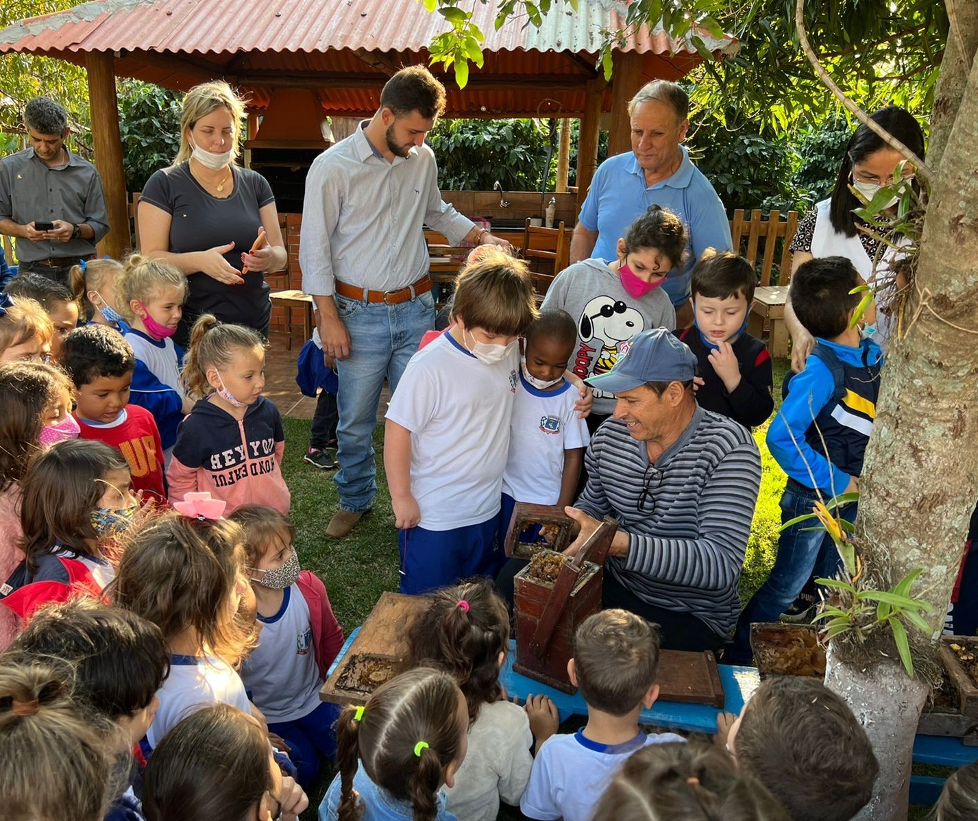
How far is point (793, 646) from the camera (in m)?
2.441
